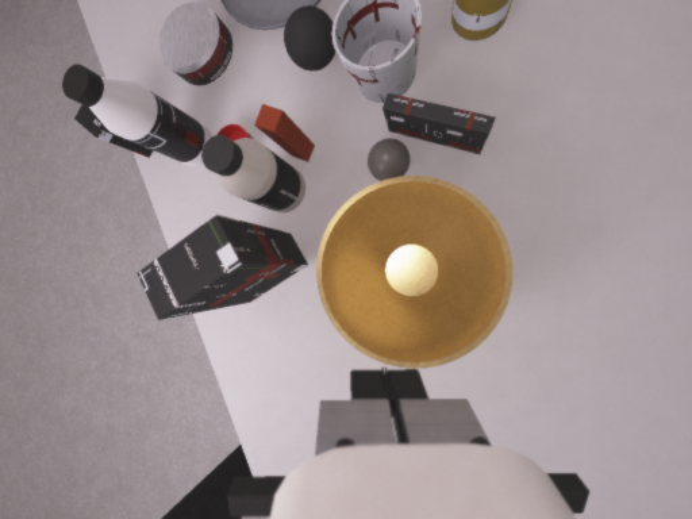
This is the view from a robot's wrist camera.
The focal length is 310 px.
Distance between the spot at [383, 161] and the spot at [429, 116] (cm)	5.4 centimeters
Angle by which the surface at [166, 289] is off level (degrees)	0°
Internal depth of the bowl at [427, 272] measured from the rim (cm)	7.5 centimeters
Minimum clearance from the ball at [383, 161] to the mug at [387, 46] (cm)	4.8 centimeters
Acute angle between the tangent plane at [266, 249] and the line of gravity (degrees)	0°
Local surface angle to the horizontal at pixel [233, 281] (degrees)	90°
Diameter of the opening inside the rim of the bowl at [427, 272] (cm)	14.5 centimeters
